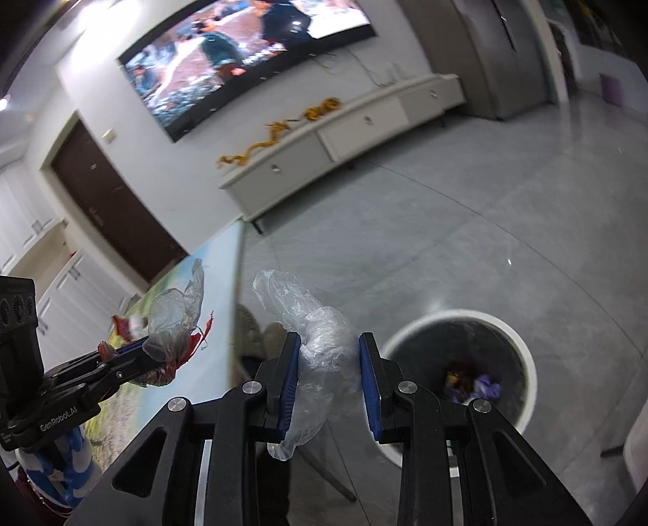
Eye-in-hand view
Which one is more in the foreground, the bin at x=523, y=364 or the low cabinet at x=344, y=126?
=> the bin
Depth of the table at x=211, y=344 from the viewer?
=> around 25.0 centimetres
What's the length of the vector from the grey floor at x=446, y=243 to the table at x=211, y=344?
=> around 77.9 centimetres
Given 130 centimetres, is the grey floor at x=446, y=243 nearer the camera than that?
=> yes
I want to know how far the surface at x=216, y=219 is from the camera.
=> around 165.7 centimetres
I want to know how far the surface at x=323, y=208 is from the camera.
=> around 135.1 centimetres
